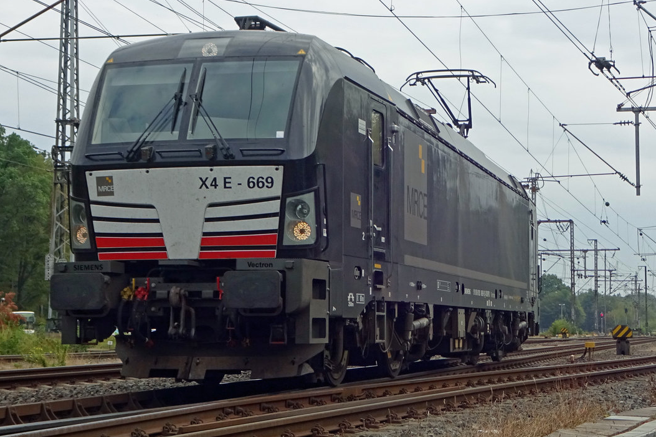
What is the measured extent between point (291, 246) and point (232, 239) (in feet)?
2.04

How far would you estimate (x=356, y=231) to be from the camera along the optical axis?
10.6 metres

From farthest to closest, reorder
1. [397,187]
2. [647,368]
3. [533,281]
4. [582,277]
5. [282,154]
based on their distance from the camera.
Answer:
[582,277]
[533,281]
[647,368]
[397,187]
[282,154]

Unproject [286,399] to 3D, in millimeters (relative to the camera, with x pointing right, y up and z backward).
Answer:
(-428, -1890, -9523)

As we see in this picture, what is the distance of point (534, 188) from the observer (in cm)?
4685

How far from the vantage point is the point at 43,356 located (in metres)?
17.6

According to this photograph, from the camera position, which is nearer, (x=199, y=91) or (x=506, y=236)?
(x=199, y=91)

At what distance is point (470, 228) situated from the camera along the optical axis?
16.1 metres

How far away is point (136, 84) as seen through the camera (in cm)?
1027

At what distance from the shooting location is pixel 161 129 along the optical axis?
9924mm

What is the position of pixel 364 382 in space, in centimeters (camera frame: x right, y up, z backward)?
(51, -227, -1267)

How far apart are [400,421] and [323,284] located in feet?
5.37

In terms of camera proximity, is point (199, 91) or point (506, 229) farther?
point (506, 229)

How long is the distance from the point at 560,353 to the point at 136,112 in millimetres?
17479

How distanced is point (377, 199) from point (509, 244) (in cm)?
863

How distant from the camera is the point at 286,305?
365 inches

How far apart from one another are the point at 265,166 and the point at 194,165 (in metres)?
0.76

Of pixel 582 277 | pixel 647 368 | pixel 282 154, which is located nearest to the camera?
pixel 282 154

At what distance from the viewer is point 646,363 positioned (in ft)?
72.8

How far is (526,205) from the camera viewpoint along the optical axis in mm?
22030

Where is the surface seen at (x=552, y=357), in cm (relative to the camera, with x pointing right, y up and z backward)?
(578, -359, -2358)

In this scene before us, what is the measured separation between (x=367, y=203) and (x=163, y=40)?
3069mm

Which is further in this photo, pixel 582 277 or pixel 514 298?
pixel 582 277
